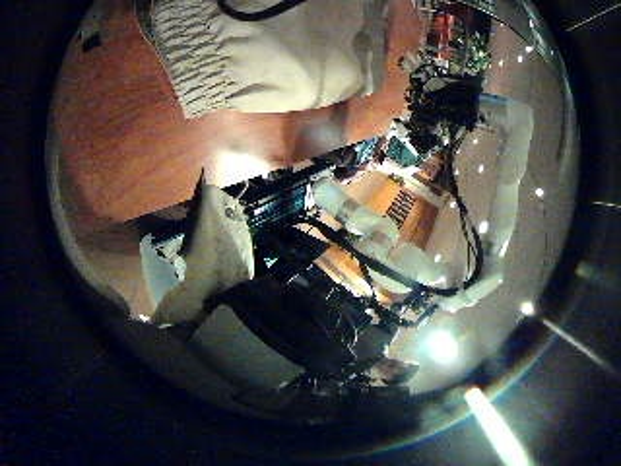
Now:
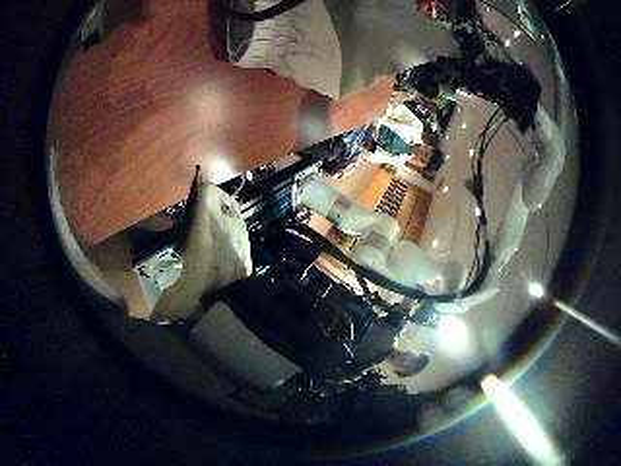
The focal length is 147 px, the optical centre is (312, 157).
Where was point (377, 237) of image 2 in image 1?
[381, 237]
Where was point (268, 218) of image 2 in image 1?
[283, 213]
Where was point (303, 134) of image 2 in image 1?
[319, 141]
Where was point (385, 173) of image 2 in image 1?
[392, 184]
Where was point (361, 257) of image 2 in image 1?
[366, 250]
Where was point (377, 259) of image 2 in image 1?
[380, 254]
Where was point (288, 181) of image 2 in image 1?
[303, 181]
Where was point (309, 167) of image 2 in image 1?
[323, 171]
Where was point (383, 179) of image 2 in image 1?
[390, 190]
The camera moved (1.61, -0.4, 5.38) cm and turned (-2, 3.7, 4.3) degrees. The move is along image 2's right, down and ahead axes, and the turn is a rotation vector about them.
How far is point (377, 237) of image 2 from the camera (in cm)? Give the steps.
In image 1: (381, 237)
Lens distortion: too large to triangulate
Depth by eye ≈ 31.9 cm
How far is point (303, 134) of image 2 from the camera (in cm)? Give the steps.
In image 1: (319, 141)
Lens distortion: small
Without the rotation = (319, 141) rotated by (2, -3.7, -4.3) degrees = (308, 136)
Parallax in x = 308 - 303 = 5 px, too small to triangulate
Depth by eye ≈ 28.6 cm
